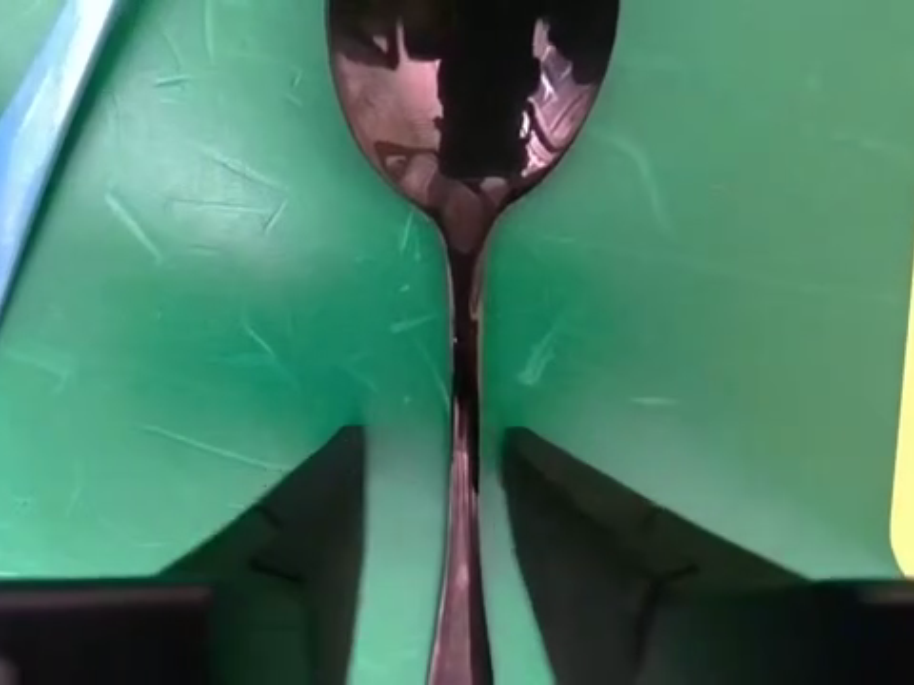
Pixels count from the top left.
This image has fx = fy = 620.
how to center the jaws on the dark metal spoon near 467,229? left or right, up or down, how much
Right by 0.3 centimetres, up by 4.1 centimetres

